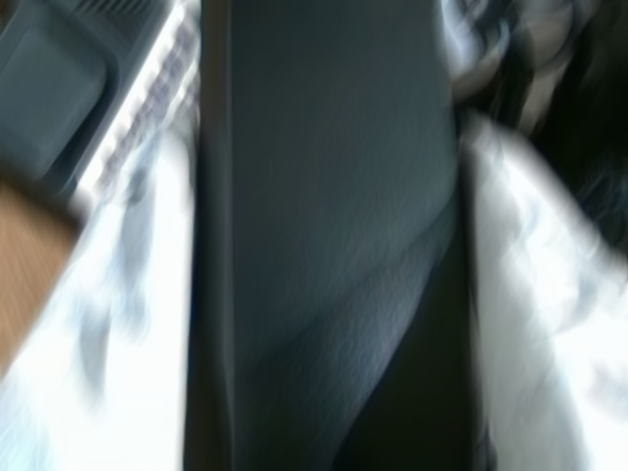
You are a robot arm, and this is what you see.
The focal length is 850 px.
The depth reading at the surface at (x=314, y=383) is 9.9cm.
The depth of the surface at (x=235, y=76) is 10.6cm.
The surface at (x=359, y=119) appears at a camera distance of 10.9cm.
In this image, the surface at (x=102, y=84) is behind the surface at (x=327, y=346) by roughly 26.7cm.
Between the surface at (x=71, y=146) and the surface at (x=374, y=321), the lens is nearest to the surface at (x=374, y=321).
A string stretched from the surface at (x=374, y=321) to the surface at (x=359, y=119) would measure 2.6cm.
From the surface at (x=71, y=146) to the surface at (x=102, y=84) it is 3.2cm.
